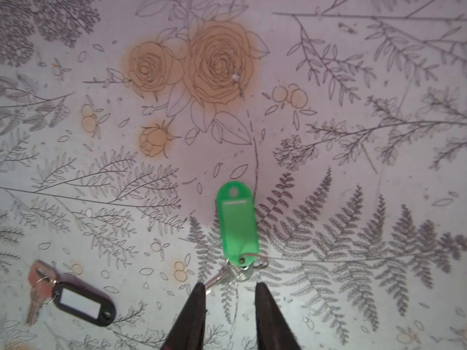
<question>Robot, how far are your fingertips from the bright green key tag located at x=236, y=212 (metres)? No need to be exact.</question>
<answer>The bright green key tag located at x=236, y=212 is 0.04 m away.</answer>
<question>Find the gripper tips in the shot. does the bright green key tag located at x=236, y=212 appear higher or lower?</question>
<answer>The bright green key tag located at x=236, y=212 is higher in the shot.</answer>
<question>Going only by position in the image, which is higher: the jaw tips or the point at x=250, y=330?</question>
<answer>In the image, the jaw tips appear higher than the point at x=250, y=330.</answer>
